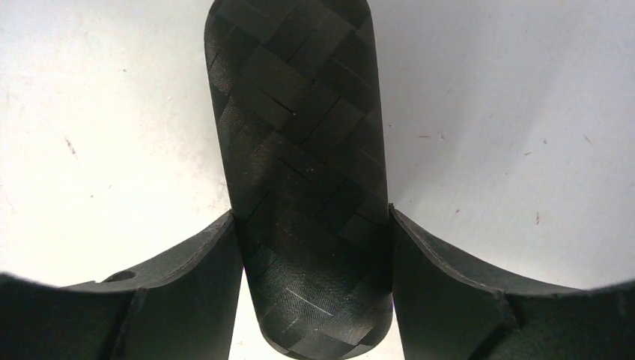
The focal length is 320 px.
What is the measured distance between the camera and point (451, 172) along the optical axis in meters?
0.152

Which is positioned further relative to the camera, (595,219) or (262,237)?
(595,219)

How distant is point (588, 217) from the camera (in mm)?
155

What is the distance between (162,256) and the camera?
0.090 meters

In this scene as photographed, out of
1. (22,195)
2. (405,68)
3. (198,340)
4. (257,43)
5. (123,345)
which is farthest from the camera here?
(22,195)

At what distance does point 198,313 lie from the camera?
8.5cm

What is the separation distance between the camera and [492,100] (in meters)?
0.142

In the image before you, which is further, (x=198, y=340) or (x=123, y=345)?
(x=198, y=340)

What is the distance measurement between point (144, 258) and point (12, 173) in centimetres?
7.5

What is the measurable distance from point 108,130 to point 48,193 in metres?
0.049

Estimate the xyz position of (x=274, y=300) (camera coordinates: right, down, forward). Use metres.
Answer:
(-0.018, 0.047, 0.125)

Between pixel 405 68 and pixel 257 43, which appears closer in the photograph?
pixel 257 43

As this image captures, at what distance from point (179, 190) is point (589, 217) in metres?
0.201

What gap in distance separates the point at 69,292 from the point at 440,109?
0.142 metres

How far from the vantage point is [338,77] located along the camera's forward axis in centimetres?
10.7

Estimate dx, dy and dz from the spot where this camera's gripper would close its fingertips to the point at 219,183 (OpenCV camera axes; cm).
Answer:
(-4.7, -1.5, 0.7)

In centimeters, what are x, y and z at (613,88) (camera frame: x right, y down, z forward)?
(12.8, -4.0, 13.9)

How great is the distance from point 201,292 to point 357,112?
0.242 ft

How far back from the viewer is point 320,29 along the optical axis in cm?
10.4

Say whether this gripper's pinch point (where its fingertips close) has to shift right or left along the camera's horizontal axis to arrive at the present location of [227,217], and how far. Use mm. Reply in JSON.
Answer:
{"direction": "left", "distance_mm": 35}

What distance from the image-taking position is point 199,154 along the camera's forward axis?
15.3 cm

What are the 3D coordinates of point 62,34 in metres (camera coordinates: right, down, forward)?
(-0.113, -0.064, 0.140)

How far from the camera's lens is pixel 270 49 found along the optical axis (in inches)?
4.15

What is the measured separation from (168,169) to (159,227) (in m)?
0.032

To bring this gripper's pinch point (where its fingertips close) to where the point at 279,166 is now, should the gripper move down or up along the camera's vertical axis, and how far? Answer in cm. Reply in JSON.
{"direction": "up", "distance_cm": 2.1}

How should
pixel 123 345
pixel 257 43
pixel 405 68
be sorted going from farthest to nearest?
pixel 405 68 > pixel 257 43 > pixel 123 345

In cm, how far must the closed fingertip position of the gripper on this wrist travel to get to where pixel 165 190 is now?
7.6
